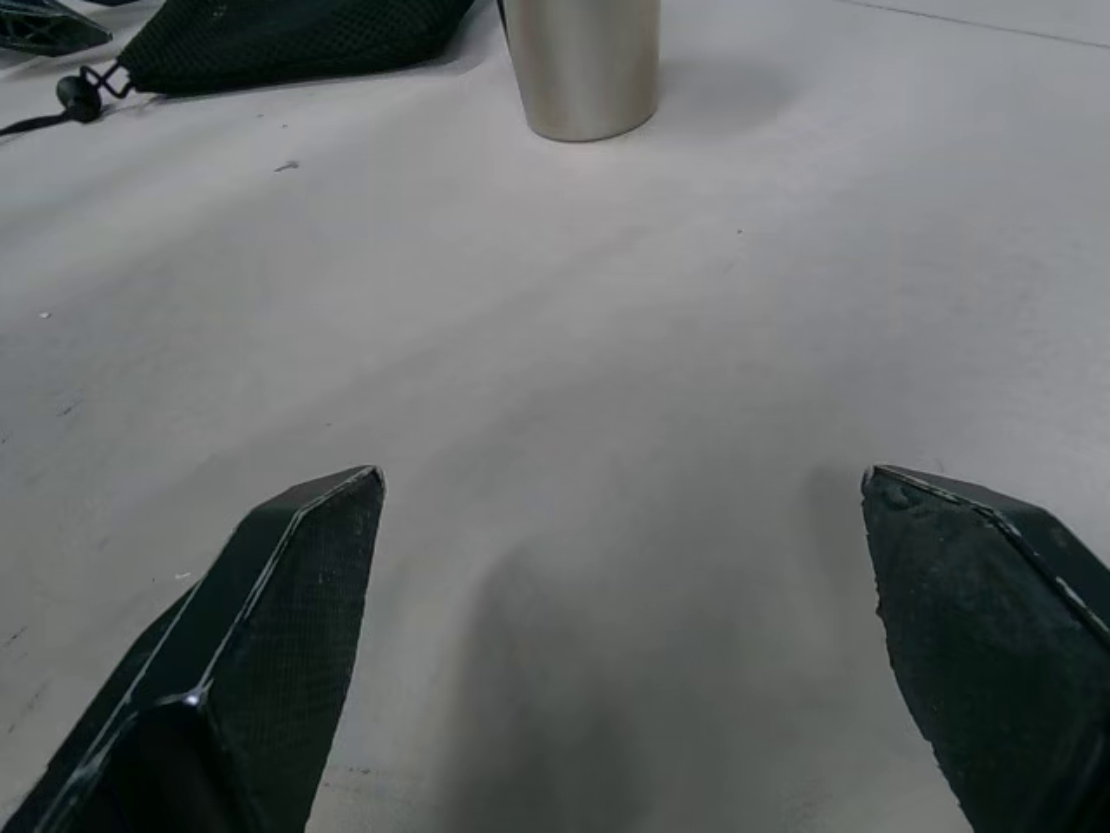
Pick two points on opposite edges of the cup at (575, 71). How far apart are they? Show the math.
Physical size: about 4.7 cm
Edges: (514, 71), (658, 71)
Size in the image = 658 - 514 = 144 px
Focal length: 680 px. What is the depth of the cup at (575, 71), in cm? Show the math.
Distance from the camera = focal length * physical size / size in the image = 680 * 4.7 / 144 = 22.2 cm
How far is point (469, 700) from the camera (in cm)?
11.0
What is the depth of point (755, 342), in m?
0.156
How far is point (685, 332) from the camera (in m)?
0.161
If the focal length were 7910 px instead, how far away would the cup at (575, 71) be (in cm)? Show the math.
Distance from the camera = focal length * physical size / size in the image = 7910 * 4.7 / 144 = 258.2 cm
